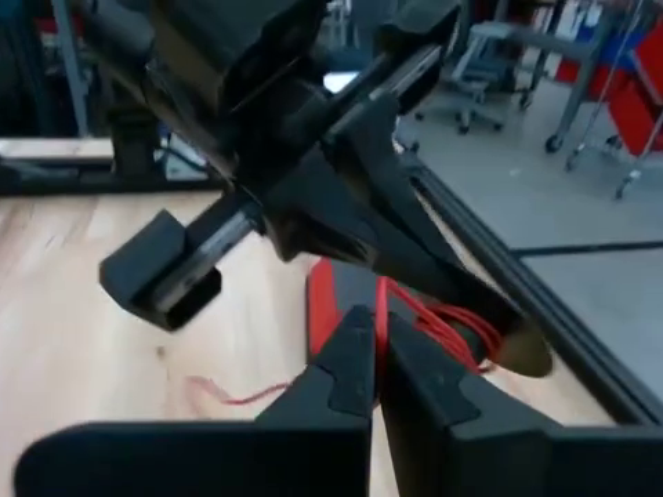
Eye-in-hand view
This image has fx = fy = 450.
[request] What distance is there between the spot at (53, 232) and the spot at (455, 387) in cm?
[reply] 50.0 centimetres
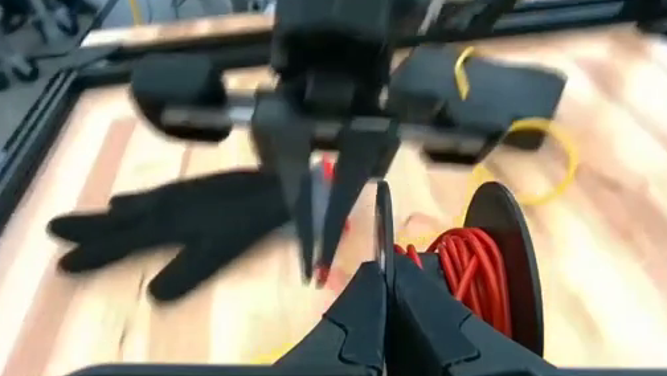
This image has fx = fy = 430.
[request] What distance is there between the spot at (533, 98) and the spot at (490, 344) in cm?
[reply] 37.5 centimetres
